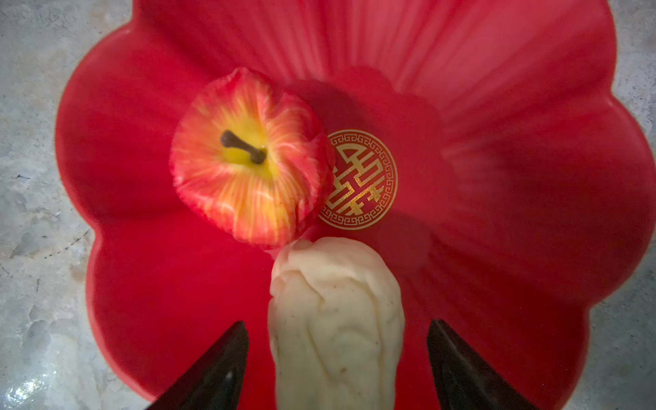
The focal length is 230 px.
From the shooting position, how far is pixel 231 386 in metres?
0.08

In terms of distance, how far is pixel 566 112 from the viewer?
111mm

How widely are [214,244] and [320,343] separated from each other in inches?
3.31

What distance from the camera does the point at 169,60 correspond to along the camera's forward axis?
0.11 m

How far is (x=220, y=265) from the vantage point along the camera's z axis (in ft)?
0.42

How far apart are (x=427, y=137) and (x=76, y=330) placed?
0.25 metres

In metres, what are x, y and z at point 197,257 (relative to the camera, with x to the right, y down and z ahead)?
(-0.074, 0.028, 0.122)

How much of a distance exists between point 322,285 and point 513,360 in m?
0.10

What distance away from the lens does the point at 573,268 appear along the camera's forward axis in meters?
0.10

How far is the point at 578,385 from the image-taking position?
0.479ft

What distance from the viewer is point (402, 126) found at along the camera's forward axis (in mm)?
148

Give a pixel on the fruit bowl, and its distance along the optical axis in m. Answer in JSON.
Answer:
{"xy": [497, 106], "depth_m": 0.131}

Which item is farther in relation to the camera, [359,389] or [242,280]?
[242,280]

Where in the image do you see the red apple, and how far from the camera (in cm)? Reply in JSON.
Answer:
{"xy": [249, 159], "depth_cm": 8.1}

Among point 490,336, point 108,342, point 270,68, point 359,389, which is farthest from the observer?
point 270,68

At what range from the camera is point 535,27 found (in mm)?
112

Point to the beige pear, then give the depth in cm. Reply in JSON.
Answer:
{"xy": [330, 284], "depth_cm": 8.5}

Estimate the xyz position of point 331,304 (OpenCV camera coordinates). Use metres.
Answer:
(-0.002, 0.034, 0.081)

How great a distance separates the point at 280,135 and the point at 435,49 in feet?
0.37

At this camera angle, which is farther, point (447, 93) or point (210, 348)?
point (447, 93)
